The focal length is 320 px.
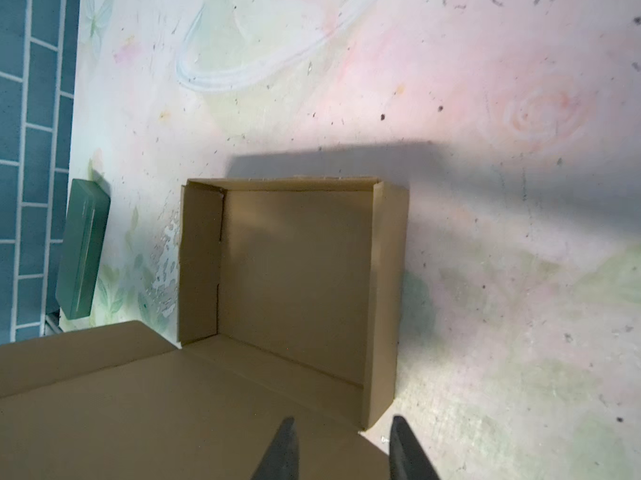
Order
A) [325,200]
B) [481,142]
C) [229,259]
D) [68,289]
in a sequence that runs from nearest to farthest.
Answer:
[481,142] < [325,200] < [229,259] < [68,289]

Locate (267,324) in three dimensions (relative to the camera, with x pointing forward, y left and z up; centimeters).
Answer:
(29.1, 4.7, -7.2)

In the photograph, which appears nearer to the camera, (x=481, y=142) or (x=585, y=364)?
(x=585, y=364)

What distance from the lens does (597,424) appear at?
0.154 meters

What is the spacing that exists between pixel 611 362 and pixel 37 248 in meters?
0.819

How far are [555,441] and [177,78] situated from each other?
0.457m

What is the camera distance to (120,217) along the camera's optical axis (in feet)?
1.532

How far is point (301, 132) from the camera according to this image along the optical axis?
272mm

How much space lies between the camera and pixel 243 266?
0.311m

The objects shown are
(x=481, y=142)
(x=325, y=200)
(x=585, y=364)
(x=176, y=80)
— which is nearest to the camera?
(x=585, y=364)

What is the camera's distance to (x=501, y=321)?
18.1 cm

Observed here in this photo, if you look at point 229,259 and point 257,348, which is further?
point 229,259

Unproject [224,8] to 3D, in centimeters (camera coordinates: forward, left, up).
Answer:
(33.1, 9.3, 21.4)

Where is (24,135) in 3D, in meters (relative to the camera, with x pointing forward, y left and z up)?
(0.575, 0.496, 0.163)

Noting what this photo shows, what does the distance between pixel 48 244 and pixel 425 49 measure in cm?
73.0

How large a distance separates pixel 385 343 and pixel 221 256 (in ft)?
0.648

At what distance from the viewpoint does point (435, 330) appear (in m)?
0.204

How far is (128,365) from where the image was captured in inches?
9.79

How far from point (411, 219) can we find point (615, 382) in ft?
0.441

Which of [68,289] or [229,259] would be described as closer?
[229,259]

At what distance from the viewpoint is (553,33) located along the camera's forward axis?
169mm

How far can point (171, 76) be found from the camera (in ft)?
1.272

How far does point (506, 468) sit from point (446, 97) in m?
0.215
